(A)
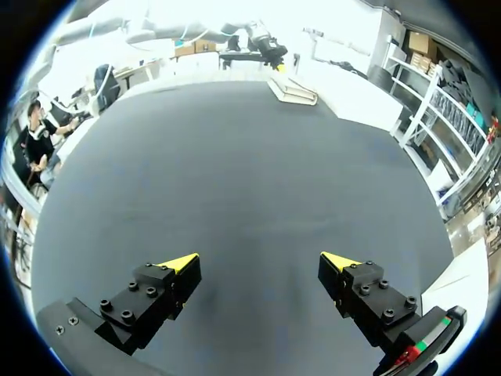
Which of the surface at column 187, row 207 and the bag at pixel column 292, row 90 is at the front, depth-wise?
surface at column 187, row 207
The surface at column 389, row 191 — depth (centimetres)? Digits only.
30.2
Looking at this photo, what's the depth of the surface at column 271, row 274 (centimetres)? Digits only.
19.1
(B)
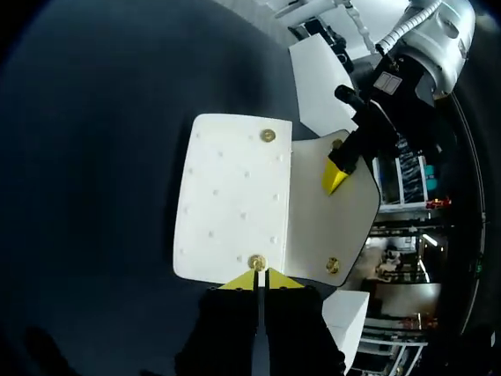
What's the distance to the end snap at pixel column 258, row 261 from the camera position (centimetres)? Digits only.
17.2
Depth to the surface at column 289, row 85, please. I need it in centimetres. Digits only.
50.5
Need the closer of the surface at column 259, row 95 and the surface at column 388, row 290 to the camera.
surface at column 259, row 95
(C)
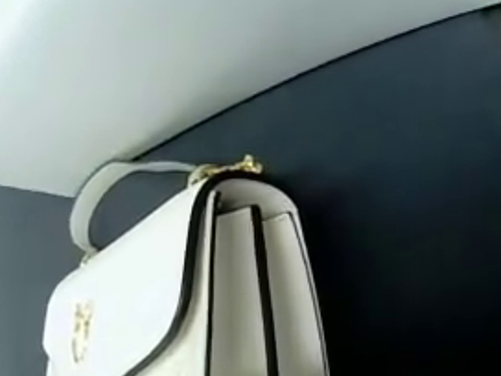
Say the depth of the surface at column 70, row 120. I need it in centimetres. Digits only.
23.1
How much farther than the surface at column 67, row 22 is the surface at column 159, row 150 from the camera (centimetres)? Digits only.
12.2
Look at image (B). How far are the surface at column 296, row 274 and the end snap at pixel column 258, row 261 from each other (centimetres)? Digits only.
8.2
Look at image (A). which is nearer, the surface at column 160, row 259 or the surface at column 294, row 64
surface at column 160, row 259
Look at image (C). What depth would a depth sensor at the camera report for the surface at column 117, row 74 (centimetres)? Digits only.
20.5
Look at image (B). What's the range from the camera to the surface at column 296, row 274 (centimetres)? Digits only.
22.1
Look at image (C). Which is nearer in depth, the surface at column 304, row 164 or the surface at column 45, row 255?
surface at column 304, row 164
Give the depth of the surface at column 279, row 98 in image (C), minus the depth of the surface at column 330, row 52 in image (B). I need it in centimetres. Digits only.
-28.2
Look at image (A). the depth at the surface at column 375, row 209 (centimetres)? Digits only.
26.6
